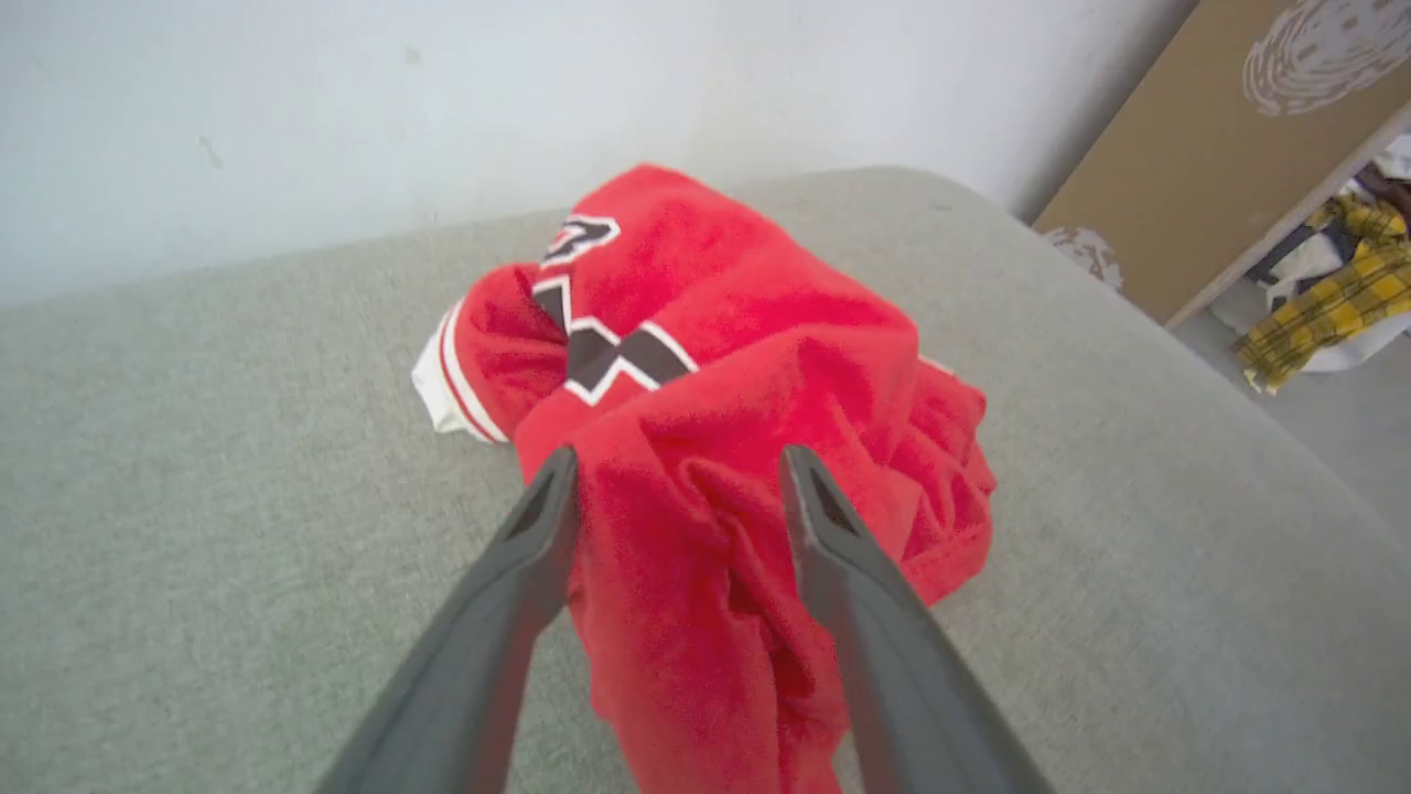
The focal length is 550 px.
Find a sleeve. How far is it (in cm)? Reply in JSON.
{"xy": [487, 371], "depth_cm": 18.5}
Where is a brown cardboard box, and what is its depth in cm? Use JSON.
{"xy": [1266, 106], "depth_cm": 60.3}
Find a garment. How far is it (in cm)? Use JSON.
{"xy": [678, 349], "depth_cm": 15.5}
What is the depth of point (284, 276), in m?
0.256
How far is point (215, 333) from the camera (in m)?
0.224
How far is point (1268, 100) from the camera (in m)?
0.599
